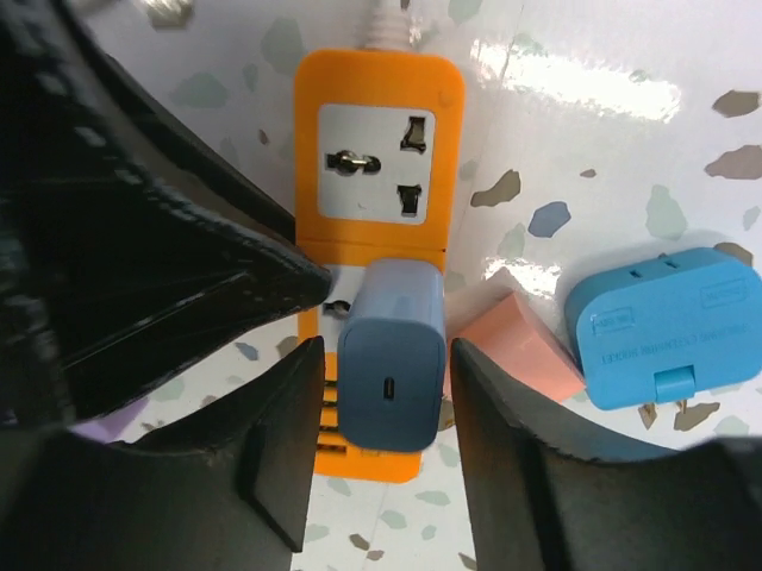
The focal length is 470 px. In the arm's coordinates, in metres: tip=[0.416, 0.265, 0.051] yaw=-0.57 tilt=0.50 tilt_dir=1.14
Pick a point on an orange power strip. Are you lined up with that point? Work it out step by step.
Orange power strip: pixel (379, 73)
Going straight down, the gripper lands at: (386, 348)
Gap right in the image ≈ -0.003 m
Gap up in the image ≈ 0.080 m
Image right, in the arm's axes = (cos(yaw), sin(yaw)) = (cos(-0.57), sin(-0.57)) = (0.842, -0.540)
Image up, in the arm's axes = (-sin(yaw), cos(yaw)) = (0.540, 0.842)
Move = gap right * image right + gap up * image up = -0.003 * (0.842, -0.540) + 0.080 * (0.540, 0.842) = (0.041, 0.069) m
Goal = tip + move = (0.416, 0.265) + (0.041, 0.069) = (0.457, 0.334) m
Distance to move = sqrt(0.041^2 + 0.069^2) = 0.080 m
Lined up (within 0.02 m)? 0.080 >= 0.02, so no
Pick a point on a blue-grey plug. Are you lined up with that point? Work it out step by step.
Blue-grey plug: pixel (393, 357)
Going straight down, the gripper lands at: (386, 348)
Gap right in the image ≈ 0.004 m
Gap up in the image ≈ 0.014 m
Image right, in the arm's axes = (cos(yaw), sin(yaw)) = (cos(-0.57), sin(-0.57)) = (0.842, -0.540)
Image up, in the arm's axes = (-sin(yaw), cos(yaw)) = (0.540, 0.842)
Move = gap right * image right + gap up * image up = 0.004 * (0.842, -0.540) + 0.014 * (0.540, 0.842) = (0.011, 0.010) m
Goal = tip + move = (0.416, 0.265) + (0.011, 0.010) = (0.427, 0.275) m
Distance to move = sqrt(0.011^2 + 0.010^2) = 0.015 m
Lined up (within 0.02 m)? 0.015 < 0.02, so yes
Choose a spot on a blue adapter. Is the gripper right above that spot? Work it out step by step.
Blue adapter: pixel (667, 321)
Going straight down, the gripper lands at: (386, 348)
Gap right in the image ≈ 0.100 m
Gap up in the image ≈ 0.000 m
Image right, in the arm's axes = (cos(yaw), sin(yaw)) = (cos(-0.57), sin(-0.57)) = (0.842, -0.540)
Image up, in the arm's axes = (-sin(yaw), cos(yaw)) = (0.540, 0.842)
Move = gap right * image right + gap up * image up = 0.100 * (0.842, -0.540) + 0.000 * (0.540, 0.842) = (0.084, -0.054) m
Goal = tip + move = (0.416, 0.265) + (0.084, -0.054) = (0.500, 0.211) m
Distance to move = sqrt(0.084^2 + (-0.054)^2) = 0.100 m
Lined up (within 0.02 m)? 0.100 >= 0.02, so no
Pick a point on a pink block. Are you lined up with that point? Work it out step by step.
Pink block: pixel (518, 345)
Going straight down, the gripper lands at: (386, 348)
Gap right in the image ≈ 0.045 m
Gap up in the image ≈ -0.007 m
Image right, in the arm's axes = (cos(yaw), sin(yaw)) = (cos(-0.57), sin(-0.57)) = (0.842, -0.540)
Image up, in the arm's axes = (-sin(yaw), cos(yaw)) = (0.540, 0.842)
Move = gap right * image right + gap up * image up = 0.045 * (0.842, -0.540) + (-0.007) * (0.540, 0.842) = (0.034, -0.030) m
Goal = tip + move = (0.416, 0.265) + (0.034, -0.030) = (0.450, 0.235) m
Distance to move = sqrt(0.034^2 + (-0.030)^2) = 0.045 m
Lined up (within 0.02 m)? 0.045 >= 0.02, so no
